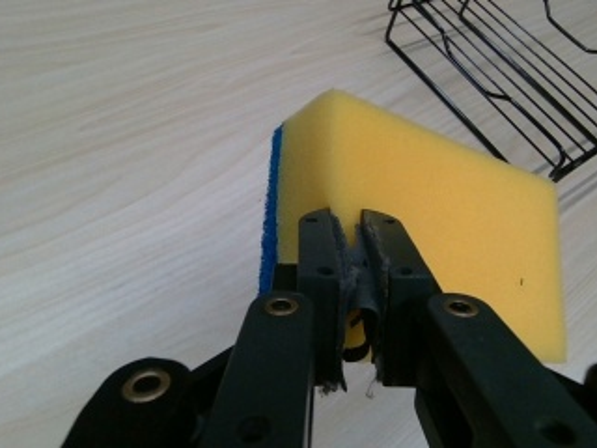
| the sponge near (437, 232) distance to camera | 14 centimetres |
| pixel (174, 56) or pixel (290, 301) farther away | Pixel (174, 56) |
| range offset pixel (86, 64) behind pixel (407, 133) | 16 centimetres |
